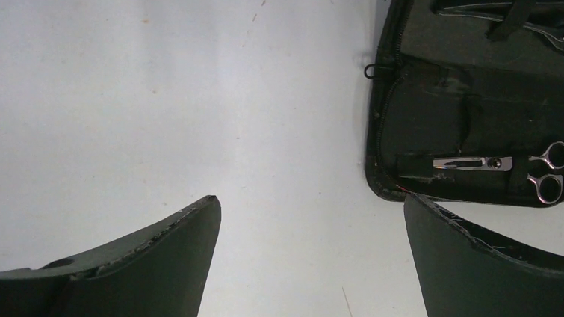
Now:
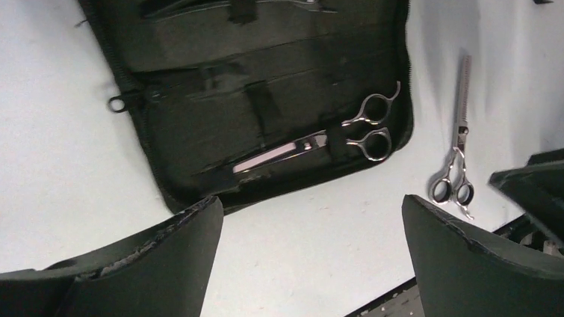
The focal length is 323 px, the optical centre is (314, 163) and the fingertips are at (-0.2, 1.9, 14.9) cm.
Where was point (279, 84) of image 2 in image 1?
[489, 103]
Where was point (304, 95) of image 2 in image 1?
[504, 120]
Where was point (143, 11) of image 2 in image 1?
[435, 4]
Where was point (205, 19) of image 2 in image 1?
[472, 26]
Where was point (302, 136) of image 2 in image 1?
[492, 156]
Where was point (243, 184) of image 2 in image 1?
[434, 179]
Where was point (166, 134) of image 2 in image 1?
[392, 111]
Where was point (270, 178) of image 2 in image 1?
[454, 183]
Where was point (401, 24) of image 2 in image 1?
out of view
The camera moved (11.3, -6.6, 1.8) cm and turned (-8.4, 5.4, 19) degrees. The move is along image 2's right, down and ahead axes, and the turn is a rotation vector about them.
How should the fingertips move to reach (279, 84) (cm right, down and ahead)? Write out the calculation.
Same point in image 1: (489, 103)
Lens distortion: small
With the camera's turn undone = (489, 103) rotated by (8.4, -5.4, -19) degrees = (423, 7)
Parallax in x = 423 - 279 = 144 px
Pixels from centre = 423 - 314 = 109 px
Depth = (focal length × move right - pixels from centre × move ahead) / parallax = (323 × 11.3 - 109 × 1.8) / 144 = (3649.9 - 196.2) / 144 = 3453.7 / 144 = 24.0 cm
Right of the camera = (x - centre x) × depth / focal length = (279 - 314) × 24.0 / 323 = -2.6 cm
Down from the camera = (y - centre y) × depth / focal length = (84 - 163) × 24.0 / 323 = -5.9 cm
From the fingertips = (right, down, depth) - fingertips = (-2.6, -5.9, 24.0) - (-0.2, 1.9, 14.9) = (-2.4, -7.8, 9.1) cm
Would closing now pinch that exact spot? no
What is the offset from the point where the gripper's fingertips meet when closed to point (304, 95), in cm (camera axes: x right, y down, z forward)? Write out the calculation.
Same point in image 1: (504, 120)
Lens distortion: small
With the camera's turn undone = (504, 120) rotated by (8.4, -5.4, -19) degrees = (441, 19)
Parallax in x = 441 - 304 = 137 px
Pixels from centre = 441 - 314 = 127 px
Depth = (focal length × move right - pixels from centre × move ahead) / parallax = (323 × 11.3 - 127 × 1.8) / 137 = (3649.9 - 228.6) / 137 = 3421.3 / 137 = 25.0 cm
Right of the camera = (x - centre x) × depth / focal length = (304 - 314) × 25.0 / 323 = -0.8 cm
Down from the camera = (y - centre y) × depth / focal length = (95 - 163) × 25.0 / 323 = -5.3 cm
From the fingertips = (right, down, depth) - fingertips = (-0.8, -5.3, 25.0) - (-0.2, 1.9, 14.9) = (-0.6, -7.2, 10.1) cm
Would closing now pinch that exact spot? no
